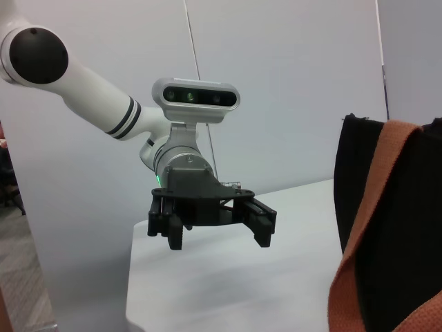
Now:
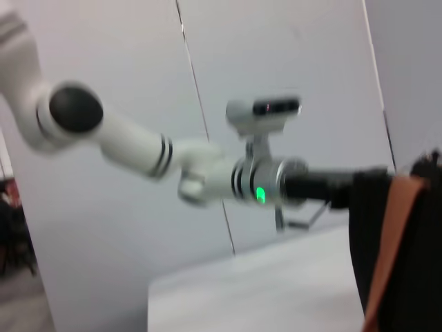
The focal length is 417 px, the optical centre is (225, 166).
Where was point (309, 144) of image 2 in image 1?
[303, 96]
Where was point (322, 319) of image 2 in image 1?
[301, 268]
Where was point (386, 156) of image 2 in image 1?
[380, 114]
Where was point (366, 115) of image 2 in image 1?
[364, 69]
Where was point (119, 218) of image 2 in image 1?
[106, 161]
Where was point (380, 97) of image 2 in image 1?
[381, 51]
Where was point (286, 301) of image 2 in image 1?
[268, 249]
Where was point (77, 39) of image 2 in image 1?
out of view
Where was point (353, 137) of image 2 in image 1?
[349, 92]
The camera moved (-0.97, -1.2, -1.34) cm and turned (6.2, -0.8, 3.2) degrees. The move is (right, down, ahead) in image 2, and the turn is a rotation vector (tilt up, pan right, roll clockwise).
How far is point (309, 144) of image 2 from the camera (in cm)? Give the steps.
In image 1: (303, 96)
Lens distortion: small
Without the rotation = (303, 96) rotated by (-6.2, 0.8, -3.2) degrees = (305, 137)
Parallax in y = 137 - 144 = -7 px, too small to triangulate
Depth ≈ 94.6 cm
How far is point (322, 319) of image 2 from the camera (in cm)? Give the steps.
In image 1: (301, 268)
Lens distortion: small
Without the rotation = (301, 268) rotated by (-6.2, 0.8, -3.2) degrees = (317, 313)
Parallax in y = 313 - 319 = -6 px, too small to triangulate
Depth ≈ 55.6 cm
